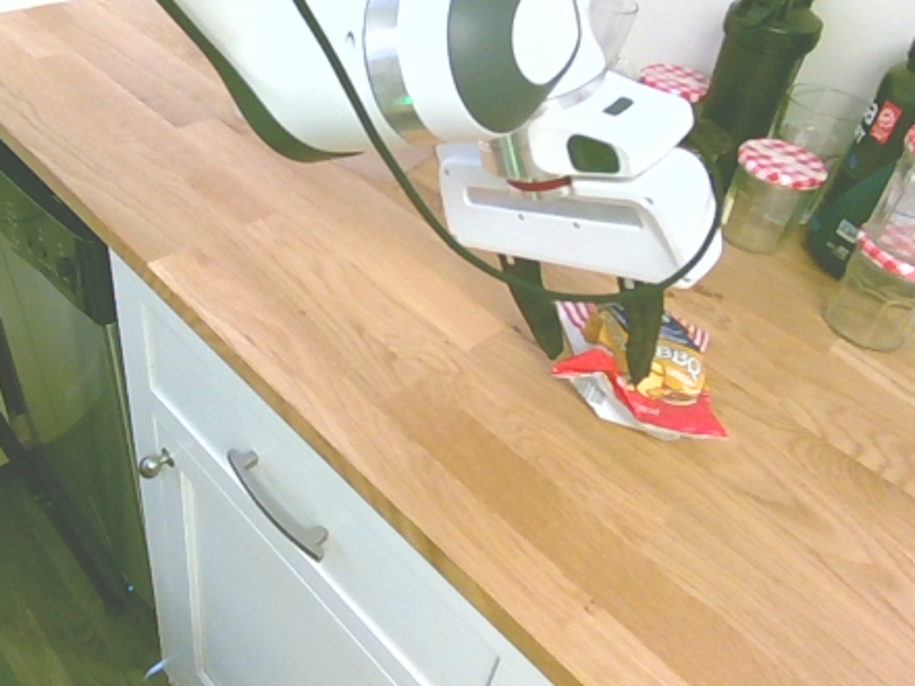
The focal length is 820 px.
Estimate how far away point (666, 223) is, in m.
0.454
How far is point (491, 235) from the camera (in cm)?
58.0
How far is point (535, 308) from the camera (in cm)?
59.9
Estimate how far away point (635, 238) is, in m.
0.483
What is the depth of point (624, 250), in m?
0.494
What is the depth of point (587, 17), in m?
0.464
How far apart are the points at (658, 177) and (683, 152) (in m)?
0.029
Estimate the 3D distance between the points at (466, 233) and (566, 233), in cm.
9.4
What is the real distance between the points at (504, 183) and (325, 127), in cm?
15.9
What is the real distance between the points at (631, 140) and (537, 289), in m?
0.178
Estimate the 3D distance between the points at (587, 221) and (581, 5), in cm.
12.8
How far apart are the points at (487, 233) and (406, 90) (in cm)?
21.4
